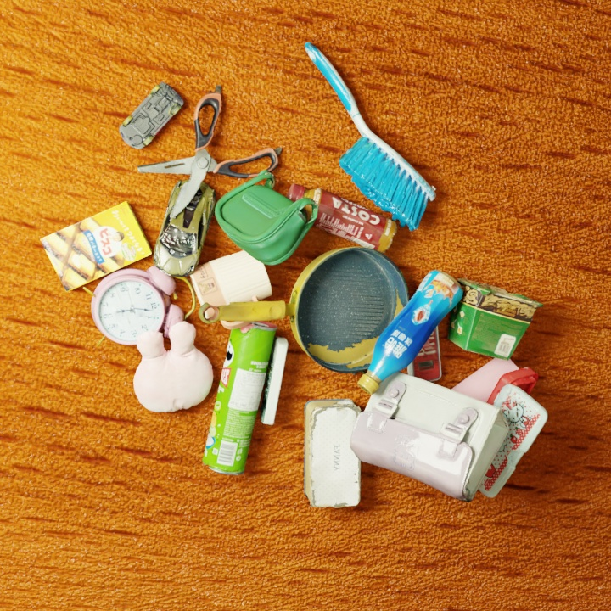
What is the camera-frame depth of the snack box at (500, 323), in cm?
123.9
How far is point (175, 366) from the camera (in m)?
1.144
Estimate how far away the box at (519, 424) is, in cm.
122.4
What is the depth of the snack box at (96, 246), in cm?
115.9
